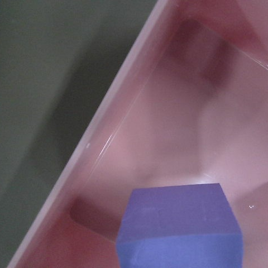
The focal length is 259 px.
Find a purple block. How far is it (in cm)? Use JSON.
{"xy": [179, 225], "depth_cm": 12.3}
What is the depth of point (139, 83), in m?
0.221
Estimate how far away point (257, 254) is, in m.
0.269
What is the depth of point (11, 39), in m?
0.224
